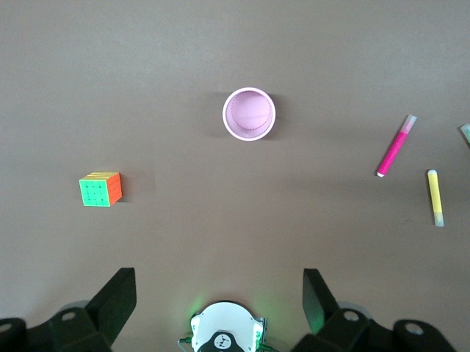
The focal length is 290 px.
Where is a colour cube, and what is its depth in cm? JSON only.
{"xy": [100, 187], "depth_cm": 58.9}
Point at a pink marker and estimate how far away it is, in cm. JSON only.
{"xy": [410, 121], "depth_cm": 55.6}
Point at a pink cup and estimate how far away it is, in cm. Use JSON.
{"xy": [248, 114], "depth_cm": 57.5}
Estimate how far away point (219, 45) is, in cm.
54.2
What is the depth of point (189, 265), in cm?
70.3
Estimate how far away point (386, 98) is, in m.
0.55
